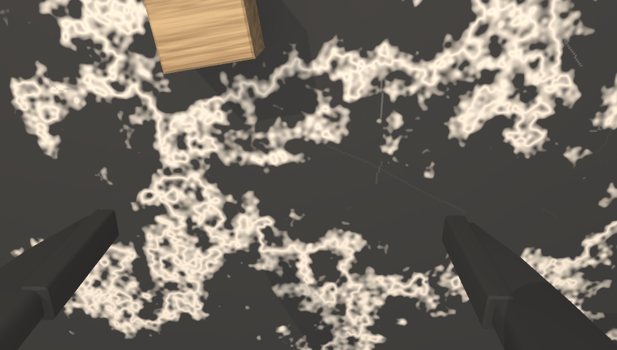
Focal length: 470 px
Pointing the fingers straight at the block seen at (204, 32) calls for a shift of 2 centimeters left and 5 centimeters up.
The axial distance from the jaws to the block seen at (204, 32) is 3 centimeters.
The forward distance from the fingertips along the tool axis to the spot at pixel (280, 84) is 6 centimeters.
